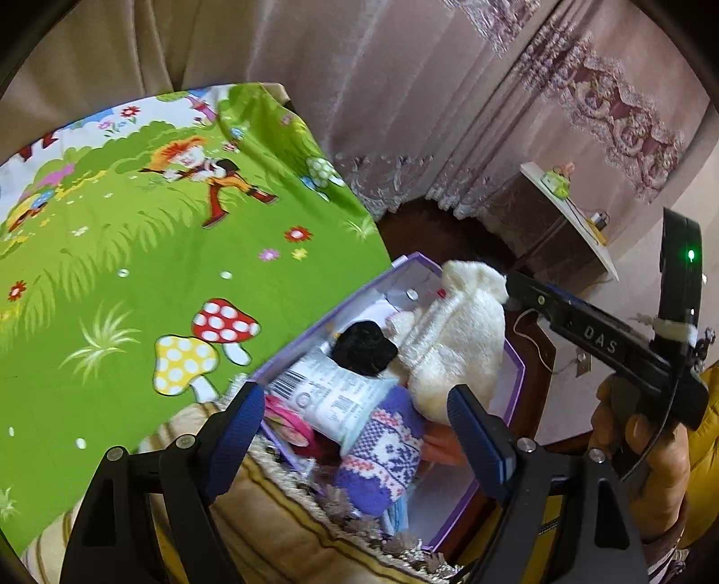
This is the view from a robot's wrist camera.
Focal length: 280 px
Q: distance between the pink pouch @ column 287, row 426 and the spot at pixel column 361, row 276 (centimetres)? Digits only.
Answer: 19.1
closer one? the pink pouch @ column 287, row 426 / the spot at pixel column 347, row 373
Answer: pink pouch @ column 287, row 426
Which is farther away in this picture, the spot at pixel column 361, row 276 or the spot at pixel column 223, row 395?
Answer: spot at pixel column 361, row 276
